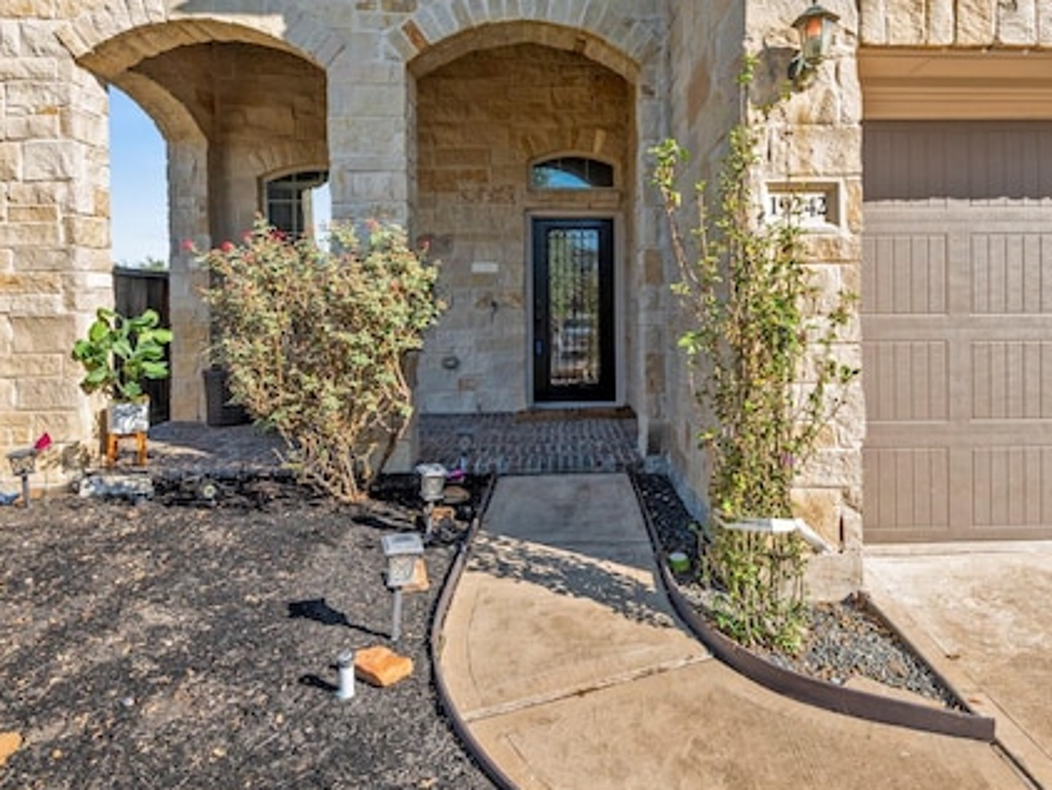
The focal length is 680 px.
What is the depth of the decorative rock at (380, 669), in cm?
237.3
